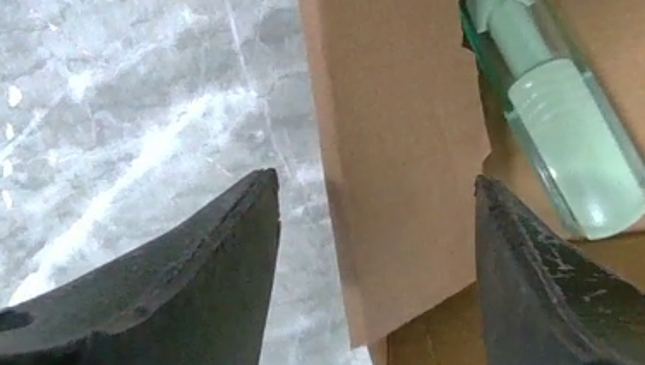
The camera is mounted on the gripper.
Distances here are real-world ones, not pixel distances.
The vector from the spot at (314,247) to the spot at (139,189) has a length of 0.052 meters.
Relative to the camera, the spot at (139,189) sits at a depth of 0.219 meters.
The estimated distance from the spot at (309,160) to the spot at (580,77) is 0.078 meters.
